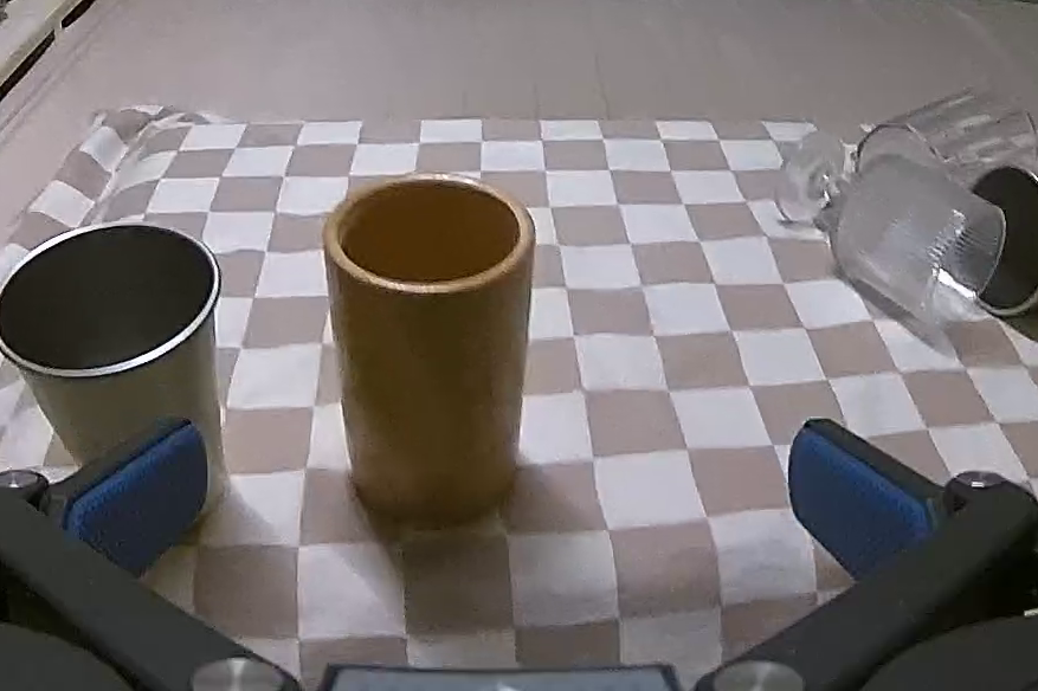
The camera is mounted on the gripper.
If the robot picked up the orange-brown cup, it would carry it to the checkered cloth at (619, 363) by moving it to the right in the frame.
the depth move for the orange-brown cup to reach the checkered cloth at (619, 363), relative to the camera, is farther
